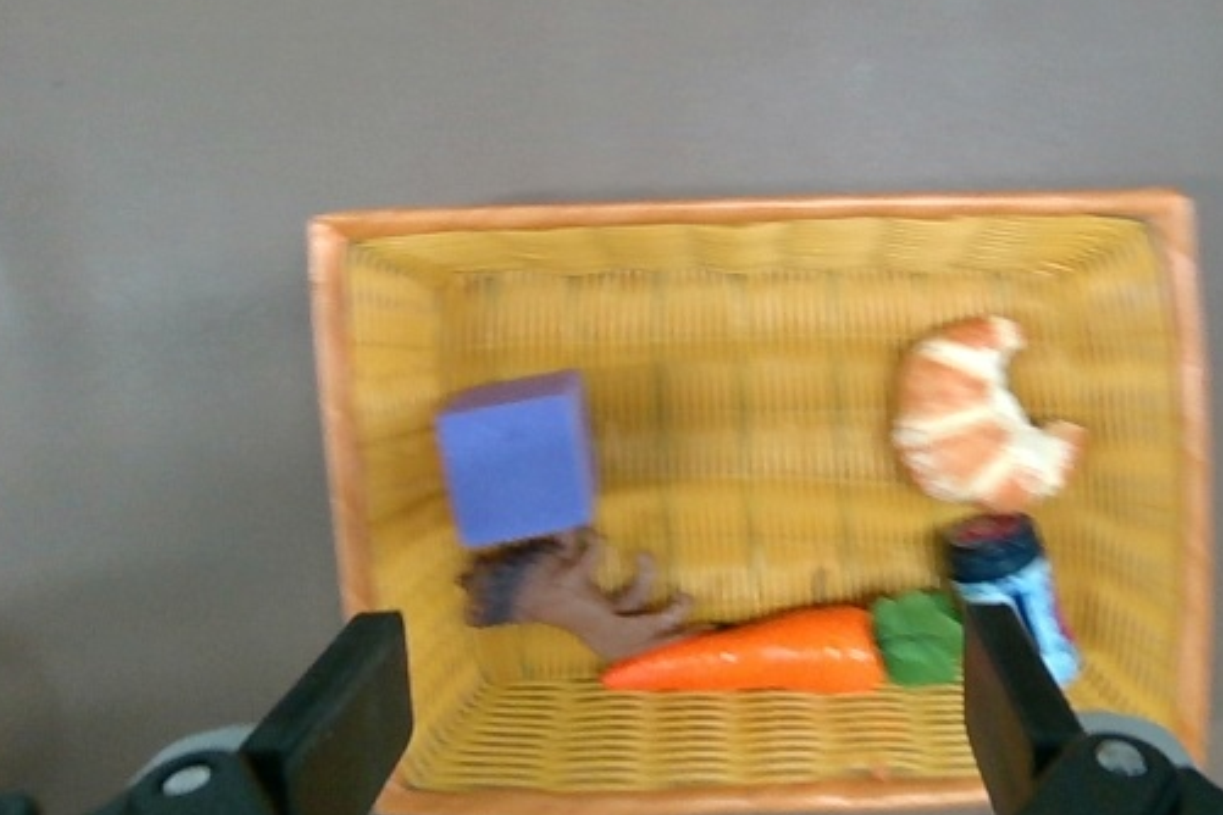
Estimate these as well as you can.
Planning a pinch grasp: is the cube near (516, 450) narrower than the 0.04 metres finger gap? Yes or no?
No.
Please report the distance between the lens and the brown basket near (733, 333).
0.490 metres.
